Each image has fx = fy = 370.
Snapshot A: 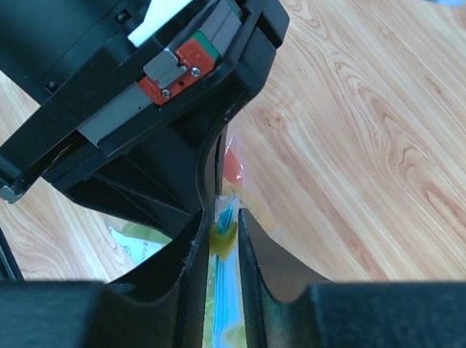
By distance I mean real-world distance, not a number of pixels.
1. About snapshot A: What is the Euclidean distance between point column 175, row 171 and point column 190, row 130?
around 1 inch
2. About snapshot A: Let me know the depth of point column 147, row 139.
around 5 inches
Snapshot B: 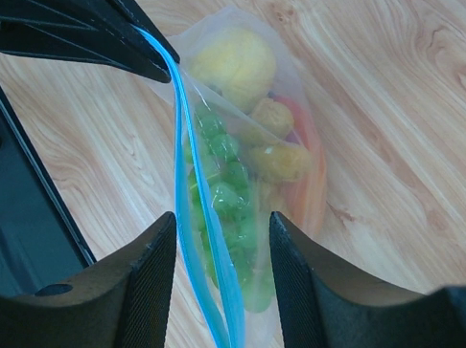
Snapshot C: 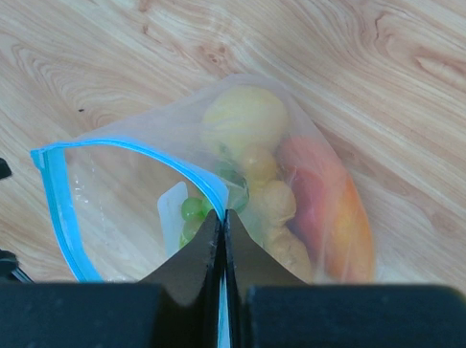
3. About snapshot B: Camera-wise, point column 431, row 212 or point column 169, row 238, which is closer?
point column 169, row 238
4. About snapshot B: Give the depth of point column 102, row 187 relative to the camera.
around 14 inches
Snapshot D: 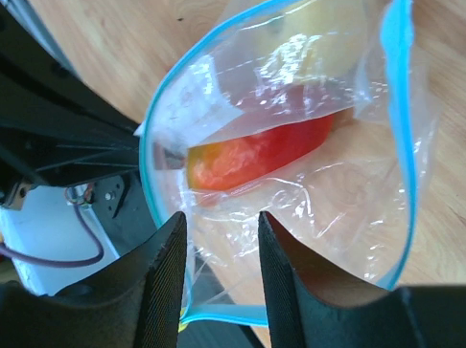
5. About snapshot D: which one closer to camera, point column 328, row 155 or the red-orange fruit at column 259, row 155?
the red-orange fruit at column 259, row 155
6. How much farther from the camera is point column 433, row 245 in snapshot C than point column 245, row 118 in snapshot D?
3 inches
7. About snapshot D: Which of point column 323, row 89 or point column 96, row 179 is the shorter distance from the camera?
point column 323, row 89
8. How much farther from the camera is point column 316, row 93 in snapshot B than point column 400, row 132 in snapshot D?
5 inches
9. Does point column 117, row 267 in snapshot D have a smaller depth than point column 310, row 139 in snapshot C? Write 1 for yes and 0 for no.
1
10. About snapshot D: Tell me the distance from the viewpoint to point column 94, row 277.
around 3 inches
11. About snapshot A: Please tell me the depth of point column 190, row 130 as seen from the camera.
around 5 inches
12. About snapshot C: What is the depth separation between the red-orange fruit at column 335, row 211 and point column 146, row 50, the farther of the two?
around 2 inches
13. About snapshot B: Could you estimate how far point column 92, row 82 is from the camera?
around 14 inches
